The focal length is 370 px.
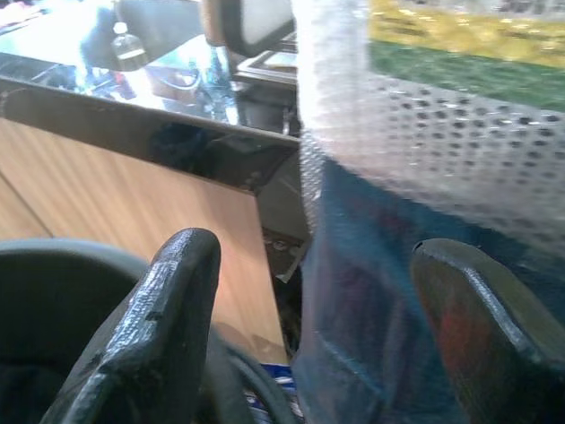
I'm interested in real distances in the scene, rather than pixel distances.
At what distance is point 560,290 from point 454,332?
133 millimetres

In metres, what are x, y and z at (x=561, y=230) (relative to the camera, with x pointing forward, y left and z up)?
(0.151, -0.118, -0.008)

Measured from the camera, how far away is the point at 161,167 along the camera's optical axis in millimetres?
543

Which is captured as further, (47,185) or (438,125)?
(47,185)

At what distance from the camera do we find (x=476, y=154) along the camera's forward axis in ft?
0.495

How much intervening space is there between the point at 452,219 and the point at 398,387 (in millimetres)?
177

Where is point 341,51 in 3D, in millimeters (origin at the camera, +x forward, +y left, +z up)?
(156, -25, 69)

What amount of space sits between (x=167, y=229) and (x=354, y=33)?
595 millimetres

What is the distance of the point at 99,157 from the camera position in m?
0.637

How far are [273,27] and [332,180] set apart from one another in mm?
182

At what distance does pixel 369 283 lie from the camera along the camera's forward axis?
0.262 m

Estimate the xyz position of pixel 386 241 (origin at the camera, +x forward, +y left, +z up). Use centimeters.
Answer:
(23.0, -6.6, -1.9)

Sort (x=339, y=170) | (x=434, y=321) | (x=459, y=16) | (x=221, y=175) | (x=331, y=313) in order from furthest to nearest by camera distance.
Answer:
(x=221, y=175) > (x=331, y=313) > (x=339, y=170) > (x=459, y=16) > (x=434, y=321)

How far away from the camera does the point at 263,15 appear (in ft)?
1.043

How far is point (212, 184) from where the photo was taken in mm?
501

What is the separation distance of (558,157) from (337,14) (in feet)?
0.327

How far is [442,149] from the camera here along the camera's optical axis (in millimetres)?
159

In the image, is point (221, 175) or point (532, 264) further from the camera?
point (221, 175)

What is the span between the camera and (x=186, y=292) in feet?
0.228

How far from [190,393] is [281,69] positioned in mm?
399

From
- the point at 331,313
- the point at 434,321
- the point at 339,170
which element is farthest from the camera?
the point at 331,313

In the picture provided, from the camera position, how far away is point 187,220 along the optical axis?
24.14 inches

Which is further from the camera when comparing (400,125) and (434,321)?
(400,125)
